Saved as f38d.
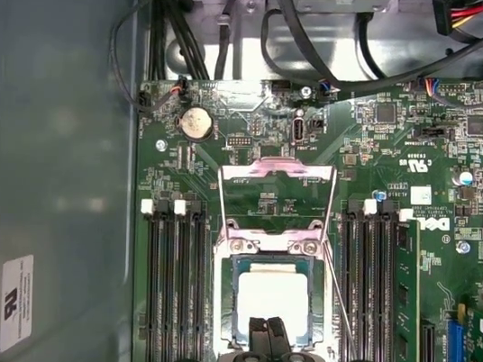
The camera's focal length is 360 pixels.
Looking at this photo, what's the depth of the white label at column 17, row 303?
approximately 12.5 centimeters

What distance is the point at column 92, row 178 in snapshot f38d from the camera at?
approximately 18.2 centimeters

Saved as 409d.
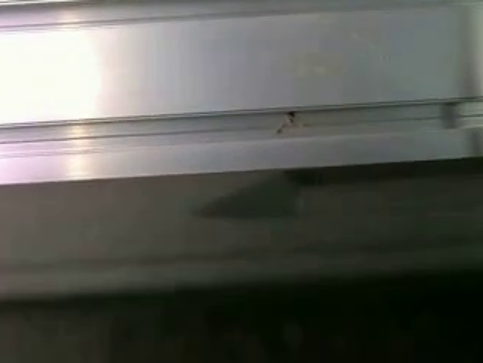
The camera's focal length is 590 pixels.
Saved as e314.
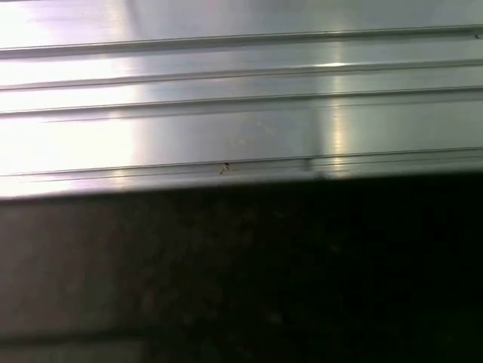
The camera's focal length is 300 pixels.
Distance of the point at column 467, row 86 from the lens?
approximately 19.5 centimeters

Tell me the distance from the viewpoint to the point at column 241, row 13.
approximately 19.0 centimeters

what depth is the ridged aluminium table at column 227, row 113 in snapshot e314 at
approximately 19.5 centimeters

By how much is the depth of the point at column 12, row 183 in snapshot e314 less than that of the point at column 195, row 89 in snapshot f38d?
4.5 centimeters

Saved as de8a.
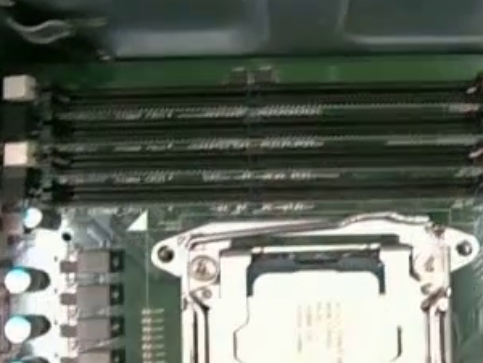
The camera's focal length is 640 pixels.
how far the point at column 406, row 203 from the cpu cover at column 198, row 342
approximately 7.8 centimeters

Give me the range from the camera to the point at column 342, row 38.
approximately 19.9 centimeters

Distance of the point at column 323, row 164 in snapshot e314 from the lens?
approximately 19.8 centimeters

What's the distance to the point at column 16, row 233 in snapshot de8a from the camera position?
approximately 20.7 centimeters

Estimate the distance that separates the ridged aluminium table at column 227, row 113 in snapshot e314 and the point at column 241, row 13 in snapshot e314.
approximately 6.4 centimeters

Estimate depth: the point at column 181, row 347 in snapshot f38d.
approximately 22.8 centimeters

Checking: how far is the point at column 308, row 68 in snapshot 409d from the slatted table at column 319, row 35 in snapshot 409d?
approximately 1.2 centimeters

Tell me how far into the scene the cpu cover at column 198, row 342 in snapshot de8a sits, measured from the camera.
approximately 19.4 centimeters

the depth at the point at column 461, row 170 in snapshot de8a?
approximately 19.8 centimeters

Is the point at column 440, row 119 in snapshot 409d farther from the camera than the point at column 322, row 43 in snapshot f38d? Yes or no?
no

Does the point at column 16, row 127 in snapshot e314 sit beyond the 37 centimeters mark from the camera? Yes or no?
no

